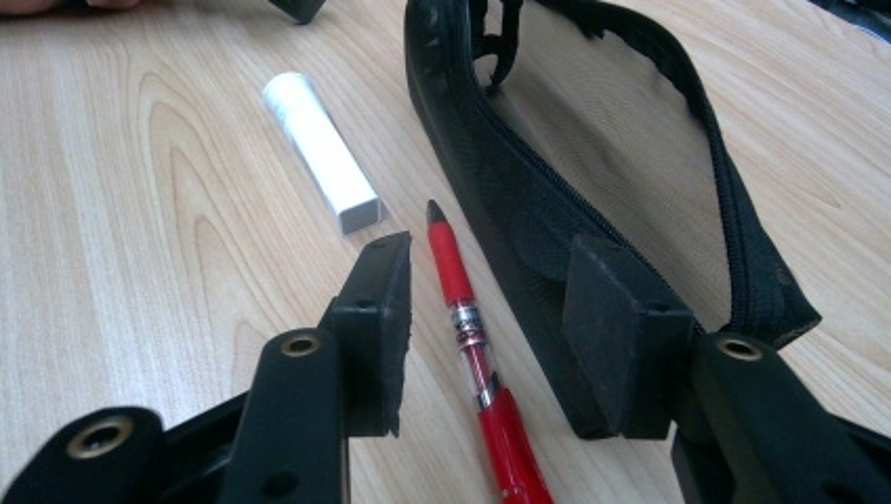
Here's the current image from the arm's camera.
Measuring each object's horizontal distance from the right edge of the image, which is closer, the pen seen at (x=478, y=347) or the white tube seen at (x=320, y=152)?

The pen

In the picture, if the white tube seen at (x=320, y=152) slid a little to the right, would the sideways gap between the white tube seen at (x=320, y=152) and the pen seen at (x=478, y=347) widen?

No

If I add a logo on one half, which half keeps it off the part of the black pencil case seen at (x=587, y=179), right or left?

Left

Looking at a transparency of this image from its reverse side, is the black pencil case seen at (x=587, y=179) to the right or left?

Left

